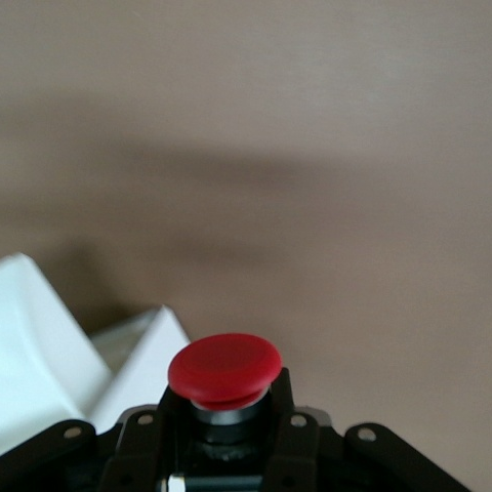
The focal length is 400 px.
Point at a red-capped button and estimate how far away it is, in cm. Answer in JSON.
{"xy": [222, 371], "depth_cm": 12.7}
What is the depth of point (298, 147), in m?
0.438
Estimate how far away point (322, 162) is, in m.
0.442
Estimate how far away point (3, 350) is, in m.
0.359
